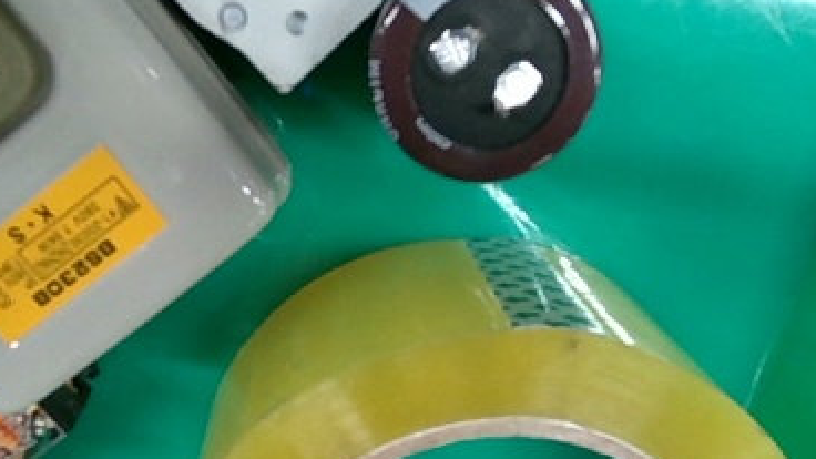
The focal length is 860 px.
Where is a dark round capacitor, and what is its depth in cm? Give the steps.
Pixel: (484, 72)
Edge pixels: (371, 65), (599, 65)
Apparent size = 599 − 371 = 228 px
Physical size ≈ 3.0 cm
Depth = focal length × physical size ÷ apparent size = 860 × 3.0 ÷ 228 = 11.3 cm
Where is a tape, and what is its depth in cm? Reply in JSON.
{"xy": [420, 349], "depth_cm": 12.9}
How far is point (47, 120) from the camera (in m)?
0.113
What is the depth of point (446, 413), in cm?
13.0
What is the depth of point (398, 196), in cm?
16.8
